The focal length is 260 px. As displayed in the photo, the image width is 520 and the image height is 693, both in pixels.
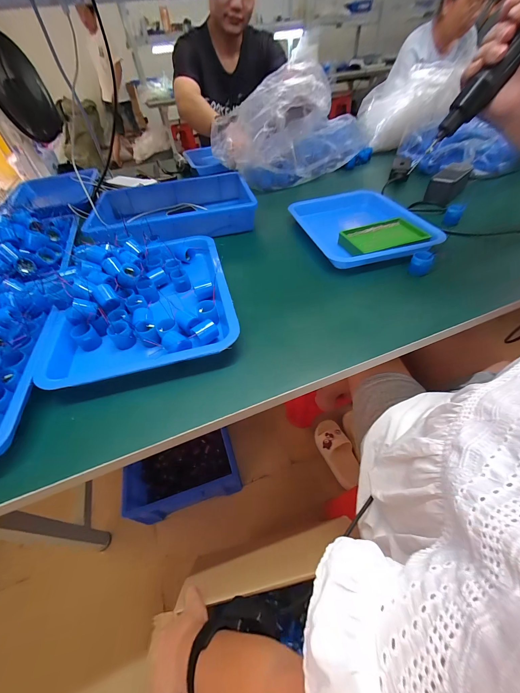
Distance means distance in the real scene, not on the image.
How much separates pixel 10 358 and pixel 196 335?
0.246 metres

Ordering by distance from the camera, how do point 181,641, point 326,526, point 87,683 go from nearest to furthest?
point 181,641 → point 326,526 → point 87,683

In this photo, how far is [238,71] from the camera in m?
1.201

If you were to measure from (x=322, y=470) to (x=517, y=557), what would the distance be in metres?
0.914

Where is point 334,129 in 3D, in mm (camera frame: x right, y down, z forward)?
(233, -681, 844)

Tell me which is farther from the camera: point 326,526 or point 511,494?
point 326,526

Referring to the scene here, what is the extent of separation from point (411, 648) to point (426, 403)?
0.348 m

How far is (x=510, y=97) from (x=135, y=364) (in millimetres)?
524

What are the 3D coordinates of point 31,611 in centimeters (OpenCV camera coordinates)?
(-72.4, 84.1, 78.3)

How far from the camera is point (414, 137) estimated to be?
85.7 cm

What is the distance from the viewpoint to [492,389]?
0.765 ft

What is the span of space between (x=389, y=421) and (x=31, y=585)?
1245mm

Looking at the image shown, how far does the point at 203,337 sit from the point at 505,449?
12.26 inches

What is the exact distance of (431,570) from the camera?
0.154 metres

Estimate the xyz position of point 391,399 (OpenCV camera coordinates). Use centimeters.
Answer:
(22.3, 9.2, 44.6)

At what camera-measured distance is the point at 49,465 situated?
30.3 centimetres

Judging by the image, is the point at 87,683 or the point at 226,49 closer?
the point at 87,683

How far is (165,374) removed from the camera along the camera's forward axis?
1.097 feet

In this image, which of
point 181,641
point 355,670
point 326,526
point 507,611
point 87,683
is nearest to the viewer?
point 507,611

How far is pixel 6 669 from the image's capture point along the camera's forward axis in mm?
691

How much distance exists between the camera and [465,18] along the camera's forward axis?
4.843 feet

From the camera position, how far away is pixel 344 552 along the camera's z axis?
0.587 ft

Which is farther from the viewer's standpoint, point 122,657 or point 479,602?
point 122,657
